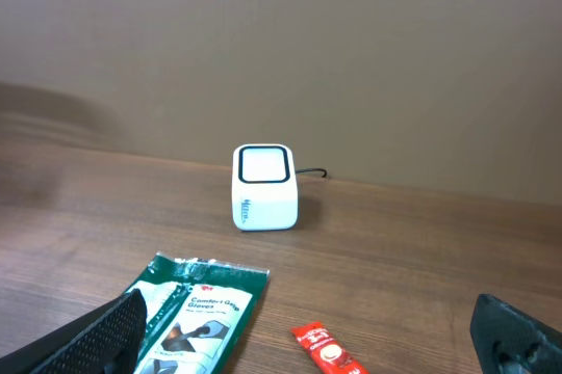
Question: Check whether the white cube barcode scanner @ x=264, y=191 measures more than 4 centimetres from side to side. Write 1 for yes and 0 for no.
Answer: 1

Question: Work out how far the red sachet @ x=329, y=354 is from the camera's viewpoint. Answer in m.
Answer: 0.283

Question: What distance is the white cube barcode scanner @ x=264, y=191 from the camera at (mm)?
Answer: 450

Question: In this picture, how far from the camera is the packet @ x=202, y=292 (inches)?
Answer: 13.2

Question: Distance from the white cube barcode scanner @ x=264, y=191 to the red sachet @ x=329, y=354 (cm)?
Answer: 22.7

